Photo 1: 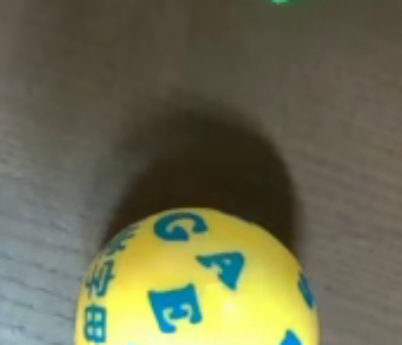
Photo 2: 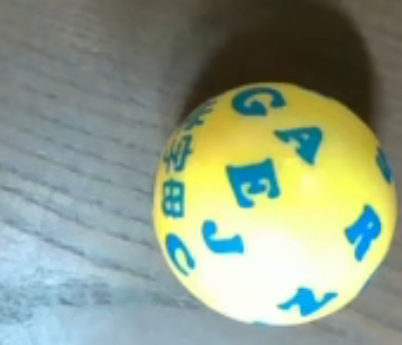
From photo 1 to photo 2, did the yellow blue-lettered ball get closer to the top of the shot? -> yes
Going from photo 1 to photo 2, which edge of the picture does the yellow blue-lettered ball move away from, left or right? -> left
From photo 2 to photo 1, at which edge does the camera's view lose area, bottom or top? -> bottom
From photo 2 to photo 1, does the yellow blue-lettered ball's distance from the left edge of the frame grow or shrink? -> shrink
